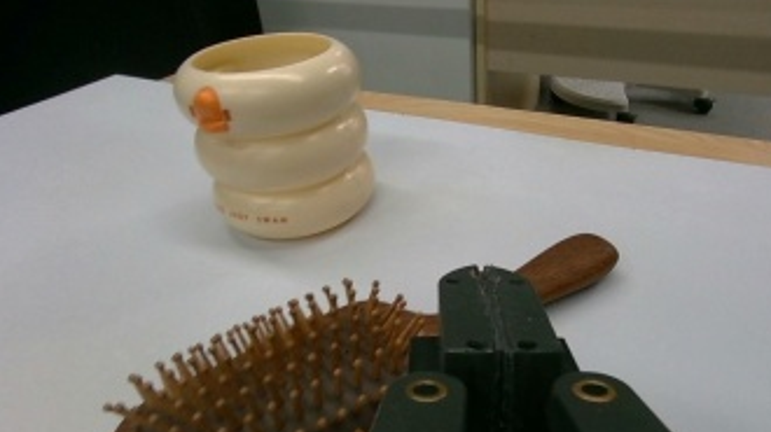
The cream ringed cup is approximately 9.5 centimeters in width.
Comparing how far the handle and the wooden hairbrush are from the camera, the farther is the handle.
